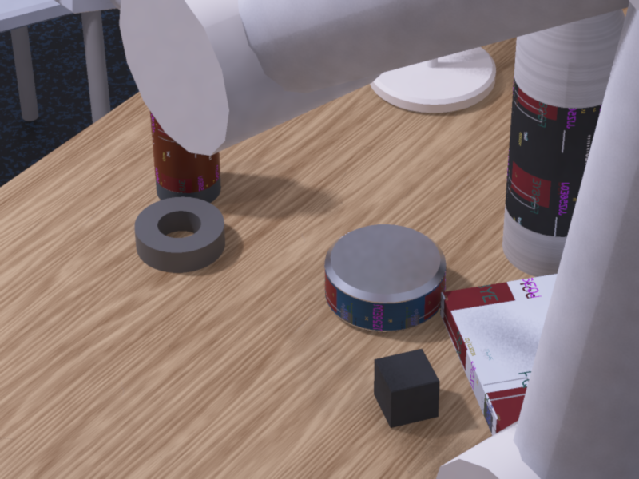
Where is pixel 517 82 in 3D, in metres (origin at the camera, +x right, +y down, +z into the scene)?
(0.134, -0.106, 1.245)

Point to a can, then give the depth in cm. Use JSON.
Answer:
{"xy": [384, 278], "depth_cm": 126.8}

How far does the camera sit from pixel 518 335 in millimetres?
1241

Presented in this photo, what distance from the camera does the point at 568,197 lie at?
1.27 metres

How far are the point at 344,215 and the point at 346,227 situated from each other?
0.01 meters

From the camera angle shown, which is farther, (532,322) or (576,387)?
(532,322)

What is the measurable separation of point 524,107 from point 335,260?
169mm

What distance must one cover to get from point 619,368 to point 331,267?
20.11 inches

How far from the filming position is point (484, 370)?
3.984 feet

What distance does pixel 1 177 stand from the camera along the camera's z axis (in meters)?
3.00

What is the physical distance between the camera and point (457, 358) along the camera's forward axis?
1255 mm

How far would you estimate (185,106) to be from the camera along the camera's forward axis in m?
0.91

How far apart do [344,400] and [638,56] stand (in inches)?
22.72

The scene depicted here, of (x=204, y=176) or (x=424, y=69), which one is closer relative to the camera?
(x=204, y=176)

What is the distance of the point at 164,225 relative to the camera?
4.449 feet

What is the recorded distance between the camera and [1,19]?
2.52m

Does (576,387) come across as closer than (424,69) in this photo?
Yes

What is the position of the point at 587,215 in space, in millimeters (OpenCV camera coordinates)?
(109, -10, 750)
